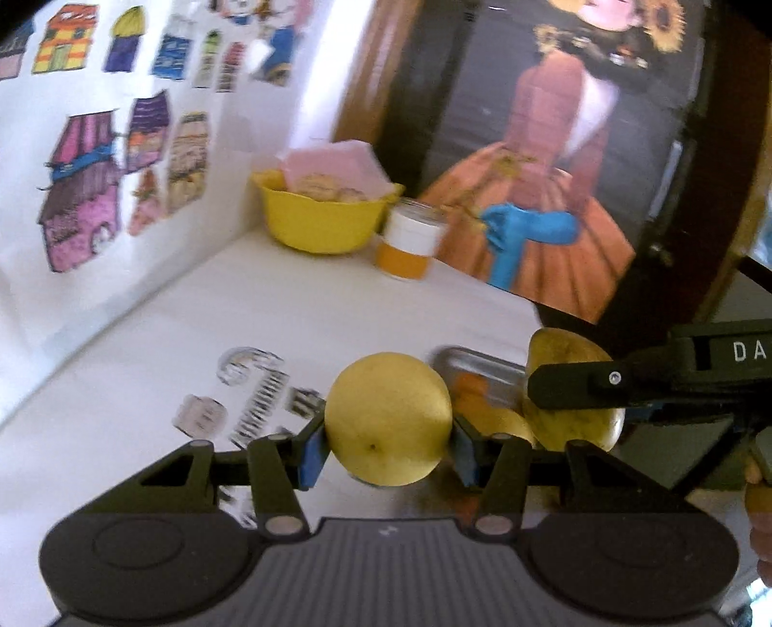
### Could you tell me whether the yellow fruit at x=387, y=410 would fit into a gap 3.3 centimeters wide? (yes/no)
No

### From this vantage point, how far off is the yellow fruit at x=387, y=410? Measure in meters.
I'd estimate 0.123 meters.

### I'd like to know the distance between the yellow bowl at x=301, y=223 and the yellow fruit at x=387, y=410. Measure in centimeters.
About 37.3 centimeters.

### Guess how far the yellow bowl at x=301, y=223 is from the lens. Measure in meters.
About 0.436 meters from the camera.

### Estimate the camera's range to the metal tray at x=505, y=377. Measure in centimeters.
The metal tray at x=505, y=377 sits about 36.6 centimeters away.

